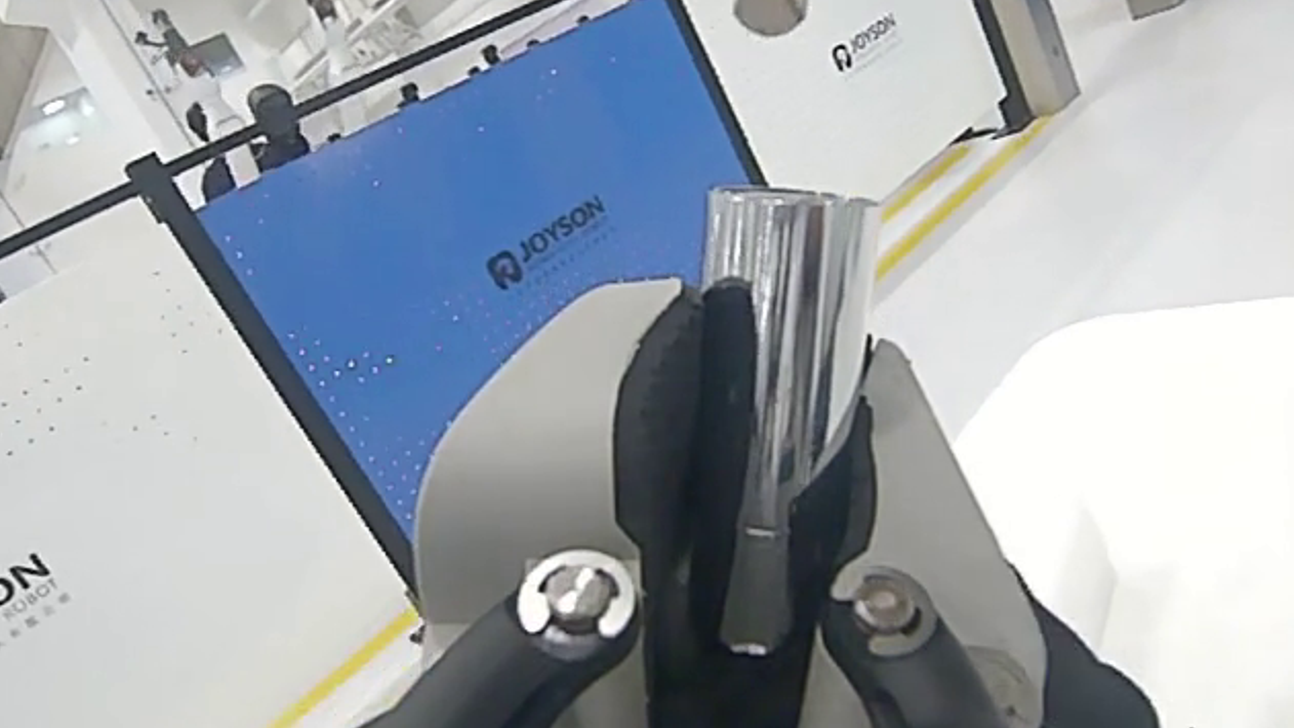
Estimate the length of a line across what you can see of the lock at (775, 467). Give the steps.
True size ≈ 5.1 cm
Edge pixels: (763, 656), (795, 189)
Size in pixels = sqrt((795 - 763)^2 + (656 - 189)^2) = 468 px
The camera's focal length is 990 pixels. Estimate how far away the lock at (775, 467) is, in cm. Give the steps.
Distance = focal length * true size / size in pixels = 990 * 5.1 / 468 = 10.8 cm
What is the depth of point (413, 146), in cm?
238.9
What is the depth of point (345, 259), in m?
2.306
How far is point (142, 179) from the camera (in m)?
2.189
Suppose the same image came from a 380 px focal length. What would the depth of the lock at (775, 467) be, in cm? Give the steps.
Distance = focal length * true size / size in pixels = 380 * 5.1 / 468 = 4.1 cm
